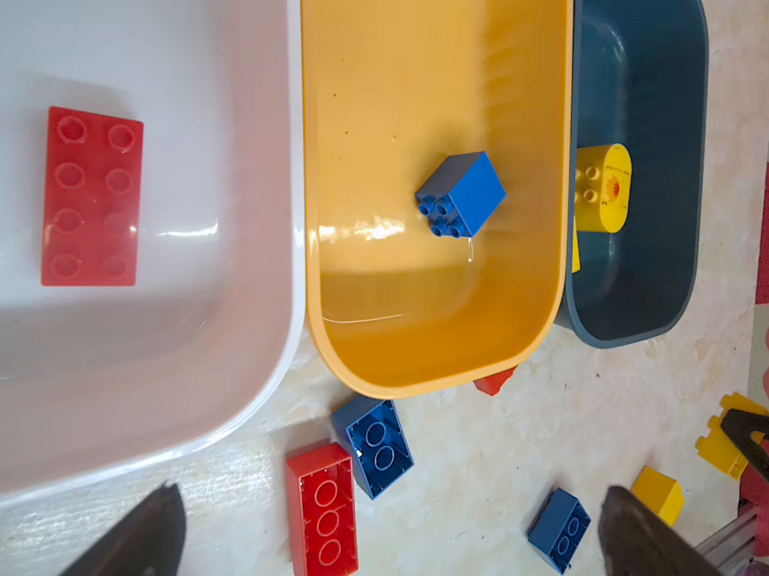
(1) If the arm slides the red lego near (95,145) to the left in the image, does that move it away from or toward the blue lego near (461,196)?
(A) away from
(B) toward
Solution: (A)
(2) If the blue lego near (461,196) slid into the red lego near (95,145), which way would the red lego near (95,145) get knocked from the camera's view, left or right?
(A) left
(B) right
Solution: (A)
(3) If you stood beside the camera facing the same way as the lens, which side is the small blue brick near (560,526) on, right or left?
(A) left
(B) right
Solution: (B)
